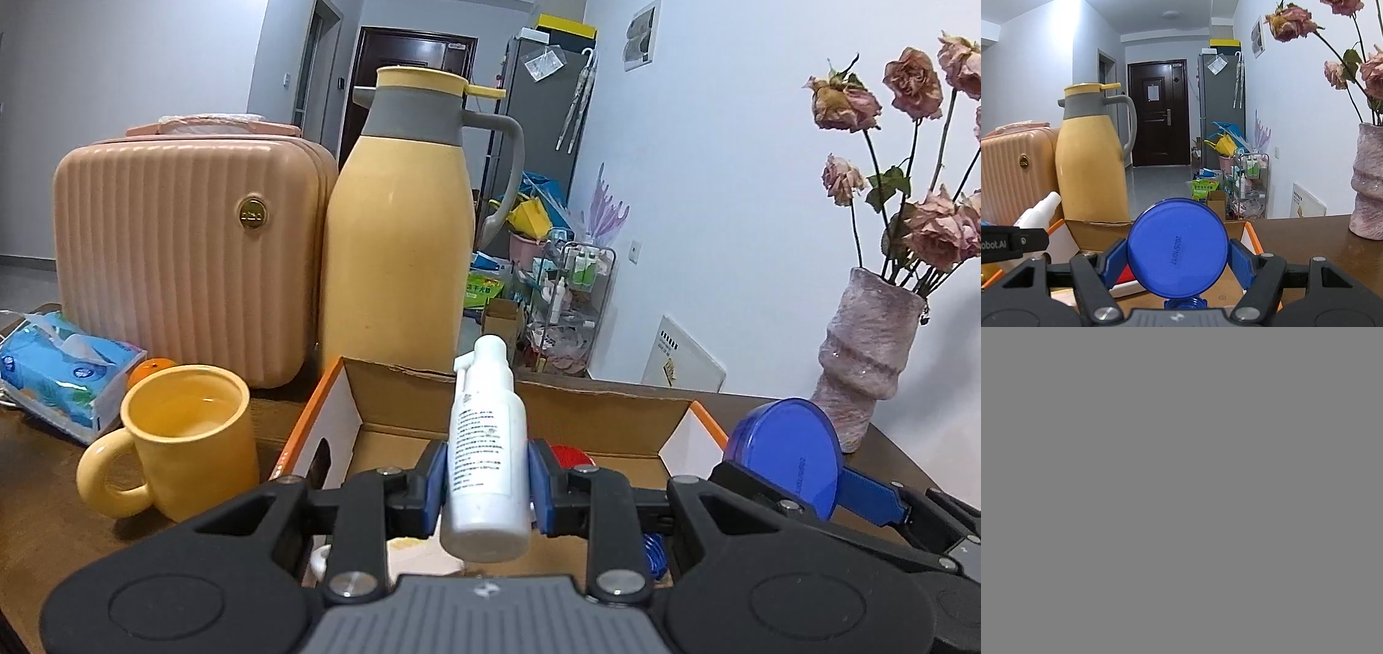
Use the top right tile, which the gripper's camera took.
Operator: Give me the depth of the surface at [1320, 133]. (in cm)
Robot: Roughly 105 cm from the viewpoint.
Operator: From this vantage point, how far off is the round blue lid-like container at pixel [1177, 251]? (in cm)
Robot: Somewhere near 13 cm.
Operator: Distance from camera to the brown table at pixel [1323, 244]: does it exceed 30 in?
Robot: No.
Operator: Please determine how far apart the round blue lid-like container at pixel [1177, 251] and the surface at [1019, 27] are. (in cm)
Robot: About 366 cm.
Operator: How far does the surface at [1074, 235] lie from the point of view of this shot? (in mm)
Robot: I'd say 395 mm.
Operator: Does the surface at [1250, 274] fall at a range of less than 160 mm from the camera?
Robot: Yes.
